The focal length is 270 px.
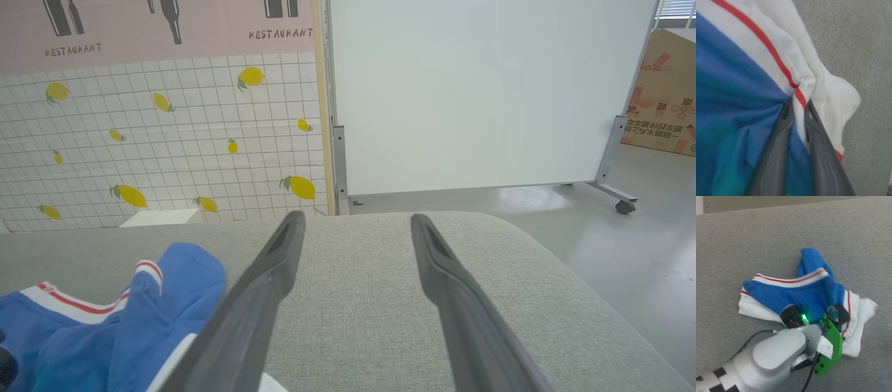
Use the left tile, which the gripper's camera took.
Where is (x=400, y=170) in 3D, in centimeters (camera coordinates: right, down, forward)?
(21.3, -10.1, 109.3)

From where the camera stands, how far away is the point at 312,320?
0.794ft

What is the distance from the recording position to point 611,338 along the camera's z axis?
223 mm

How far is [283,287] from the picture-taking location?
8.2cm

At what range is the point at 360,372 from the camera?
20.0 cm

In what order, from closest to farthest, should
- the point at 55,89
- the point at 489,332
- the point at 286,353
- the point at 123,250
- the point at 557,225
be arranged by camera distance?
1. the point at 489,332
2. the point at 286,353
3. the point at 123,250
4. the point at 55,89
5. the point at 557,225

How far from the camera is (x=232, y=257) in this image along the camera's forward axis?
334 millimetres

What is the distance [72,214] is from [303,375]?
1221mm

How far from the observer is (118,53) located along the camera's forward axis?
72.2cm

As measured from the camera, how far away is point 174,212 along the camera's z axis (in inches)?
36.41

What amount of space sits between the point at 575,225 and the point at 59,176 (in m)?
1.868

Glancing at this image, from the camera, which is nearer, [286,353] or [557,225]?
[286,353]

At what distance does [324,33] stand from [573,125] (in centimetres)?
102.1

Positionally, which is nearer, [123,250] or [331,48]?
[123,250]

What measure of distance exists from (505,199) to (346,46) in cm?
93.0

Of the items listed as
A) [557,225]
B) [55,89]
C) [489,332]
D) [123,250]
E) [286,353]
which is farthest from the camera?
[557,225]

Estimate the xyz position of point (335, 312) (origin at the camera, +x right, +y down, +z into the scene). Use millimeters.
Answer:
(-12, 110, 249)

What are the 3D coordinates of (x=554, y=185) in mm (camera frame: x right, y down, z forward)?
(997, -41, 1280)

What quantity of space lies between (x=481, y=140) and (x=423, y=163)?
241 millimetres

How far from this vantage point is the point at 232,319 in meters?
0.064

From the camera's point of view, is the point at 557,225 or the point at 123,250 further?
the point at 557,225

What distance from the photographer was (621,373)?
7.60 inches

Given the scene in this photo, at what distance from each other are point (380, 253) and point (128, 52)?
89.5 centimetres
